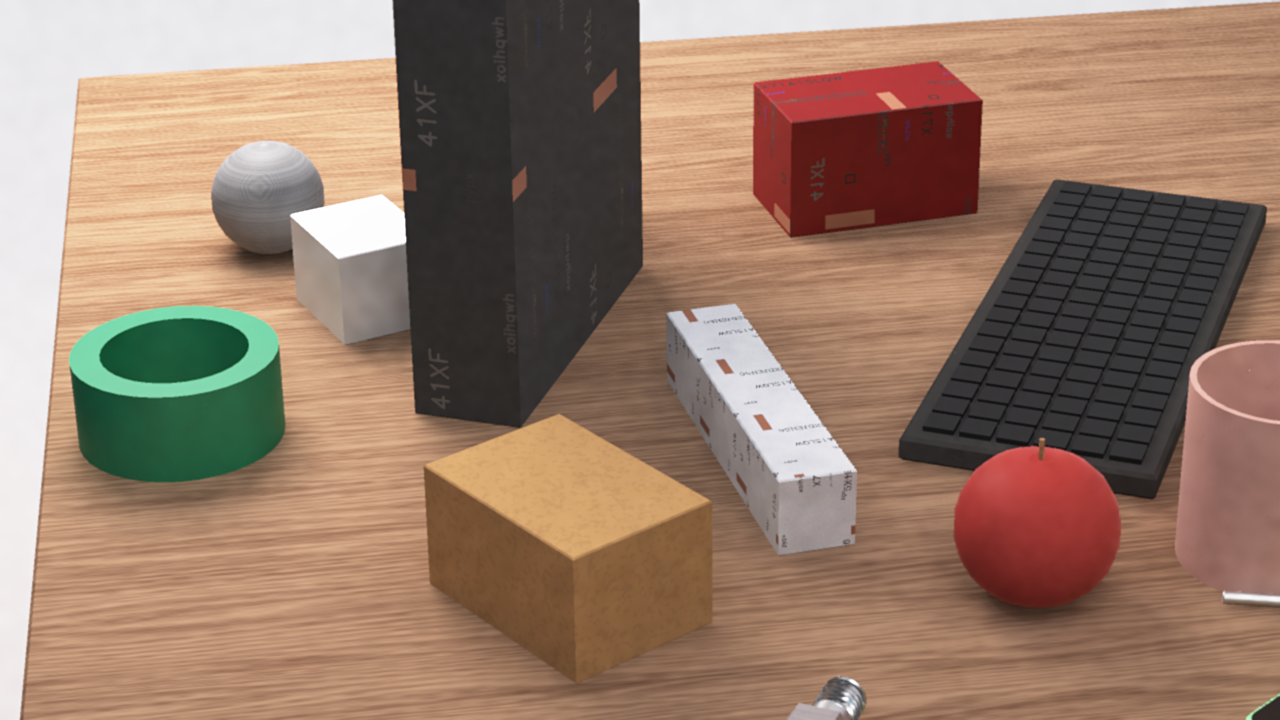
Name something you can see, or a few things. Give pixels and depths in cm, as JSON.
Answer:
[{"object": "box", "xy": [569, 546], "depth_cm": 116.9}, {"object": "keyboard", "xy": [1091, 333], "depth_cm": 145.9}]

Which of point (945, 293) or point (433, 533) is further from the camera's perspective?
point (945, 293)

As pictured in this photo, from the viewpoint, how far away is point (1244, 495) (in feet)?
4.019

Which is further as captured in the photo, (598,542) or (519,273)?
(519,273)

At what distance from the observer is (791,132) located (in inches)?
62.56

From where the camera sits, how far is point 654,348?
58.57 inches

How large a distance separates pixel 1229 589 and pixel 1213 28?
31.04 inches

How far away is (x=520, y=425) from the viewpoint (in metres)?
1.404

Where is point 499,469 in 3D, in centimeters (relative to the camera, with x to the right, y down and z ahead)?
(-6.4, 5.0, 123.2)

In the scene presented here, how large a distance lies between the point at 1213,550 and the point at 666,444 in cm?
29.1

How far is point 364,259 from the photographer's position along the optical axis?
1480 mm

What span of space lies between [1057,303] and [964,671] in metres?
0.355

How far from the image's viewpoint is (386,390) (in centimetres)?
144.6

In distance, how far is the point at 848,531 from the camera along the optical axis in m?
1.289

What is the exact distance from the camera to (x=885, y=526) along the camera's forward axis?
1.310 metres

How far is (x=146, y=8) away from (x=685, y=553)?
2.983m

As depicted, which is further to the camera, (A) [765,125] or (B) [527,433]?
(A) [765,125]

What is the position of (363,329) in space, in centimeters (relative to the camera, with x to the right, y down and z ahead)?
(-15.3, -1.7, 149.7)
